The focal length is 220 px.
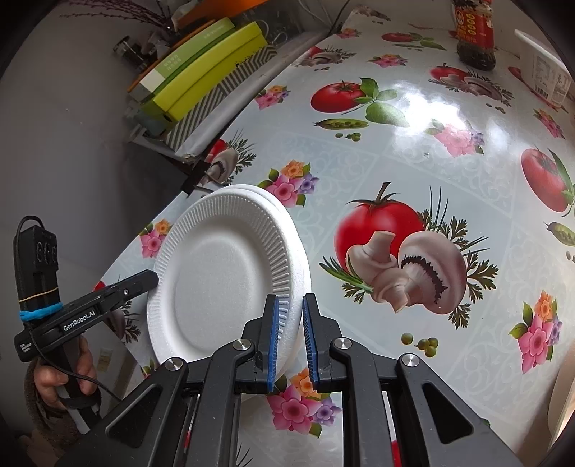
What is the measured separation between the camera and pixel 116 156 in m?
0.702

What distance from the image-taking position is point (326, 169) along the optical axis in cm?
18.4

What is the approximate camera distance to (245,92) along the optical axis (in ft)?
1.095

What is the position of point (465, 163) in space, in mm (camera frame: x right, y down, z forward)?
(146, -66, 128)

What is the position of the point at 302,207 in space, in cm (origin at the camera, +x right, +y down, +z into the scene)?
(1.2, -3.1, 18.1)

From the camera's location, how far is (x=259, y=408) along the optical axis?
13.5cm

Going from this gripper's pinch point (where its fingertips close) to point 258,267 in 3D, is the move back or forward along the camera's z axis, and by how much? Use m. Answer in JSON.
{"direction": "forward", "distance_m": 0.027}

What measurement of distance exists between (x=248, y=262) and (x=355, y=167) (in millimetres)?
116

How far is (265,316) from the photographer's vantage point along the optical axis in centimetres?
10.2

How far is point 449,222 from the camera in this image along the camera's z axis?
0.407 feet

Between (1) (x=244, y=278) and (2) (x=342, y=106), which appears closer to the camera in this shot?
(1) (x=244, y=278)

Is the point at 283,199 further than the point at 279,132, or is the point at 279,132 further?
the point at 279,132

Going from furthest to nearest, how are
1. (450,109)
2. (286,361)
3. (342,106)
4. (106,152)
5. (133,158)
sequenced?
(133,158) → (106,152) → (342,106) → (450,109) → (286,361)

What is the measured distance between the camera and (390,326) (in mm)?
122

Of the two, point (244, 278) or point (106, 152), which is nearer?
point (244, 278)

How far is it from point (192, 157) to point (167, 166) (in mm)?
764

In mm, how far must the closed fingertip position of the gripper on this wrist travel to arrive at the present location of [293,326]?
14

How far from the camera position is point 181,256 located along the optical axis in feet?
0.669

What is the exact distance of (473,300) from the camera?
101 mm

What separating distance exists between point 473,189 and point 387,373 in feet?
0.487

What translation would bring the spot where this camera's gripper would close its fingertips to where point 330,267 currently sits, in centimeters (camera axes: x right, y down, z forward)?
(2.9, -2.1, 2.4)

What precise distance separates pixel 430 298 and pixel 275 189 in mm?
158

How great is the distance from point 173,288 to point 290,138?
0.649 ft

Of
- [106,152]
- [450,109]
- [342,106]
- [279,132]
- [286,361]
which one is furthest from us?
[106,152]

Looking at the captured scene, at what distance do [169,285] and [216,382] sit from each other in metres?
0.172

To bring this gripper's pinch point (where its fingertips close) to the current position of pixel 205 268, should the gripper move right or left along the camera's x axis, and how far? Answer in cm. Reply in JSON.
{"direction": "left", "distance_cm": 7.2}

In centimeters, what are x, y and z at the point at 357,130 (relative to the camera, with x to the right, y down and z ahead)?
(6.7, -10.9, 18.5)
